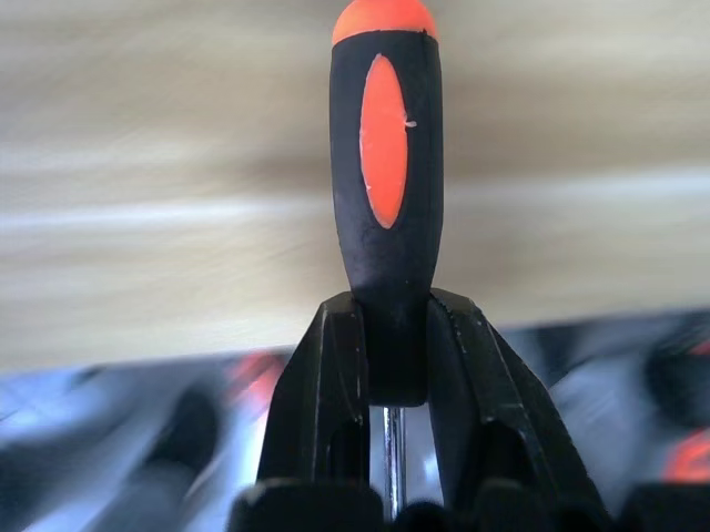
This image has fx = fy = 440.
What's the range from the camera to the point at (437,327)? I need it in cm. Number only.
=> 8.2
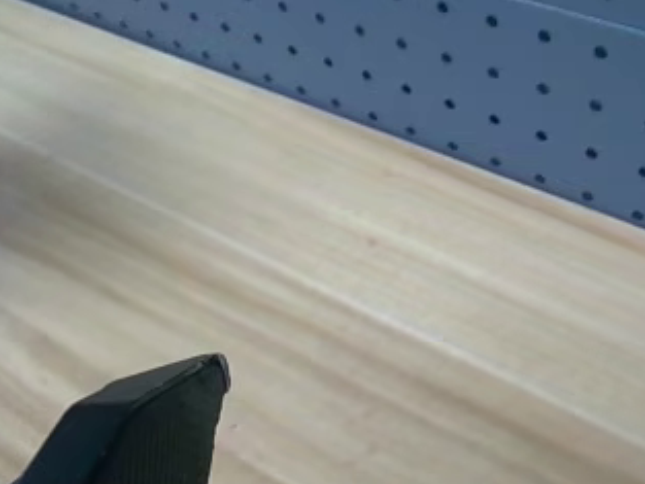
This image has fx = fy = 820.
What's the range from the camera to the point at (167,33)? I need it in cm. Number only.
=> 49.8
